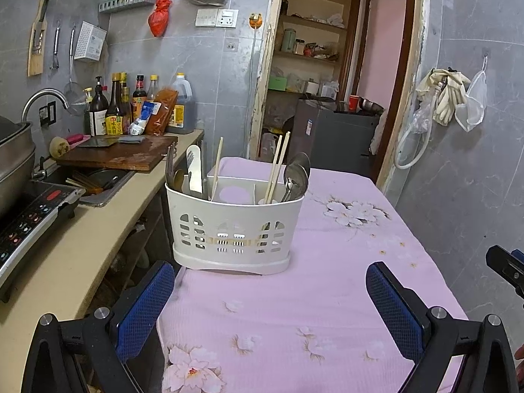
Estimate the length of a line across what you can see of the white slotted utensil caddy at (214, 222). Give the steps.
Real span ≈ 17.4 cm
Edge pixels: (171, 219), (294, 229)
Span in the image = sqrt((294 - 171)^2 + (229 - 219)^2) = 123 px
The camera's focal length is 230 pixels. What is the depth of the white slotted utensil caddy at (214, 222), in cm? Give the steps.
Depth = focal length * real span / span in the image = 230 * 17.4 / 123 = 32.5 cm
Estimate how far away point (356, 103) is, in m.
1.418
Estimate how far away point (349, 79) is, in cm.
192.9
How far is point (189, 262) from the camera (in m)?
0.329
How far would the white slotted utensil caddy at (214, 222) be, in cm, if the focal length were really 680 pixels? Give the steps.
Depth = focal length * real span / span in the image = 680 * 17.4 / 123 = 96.2 cm
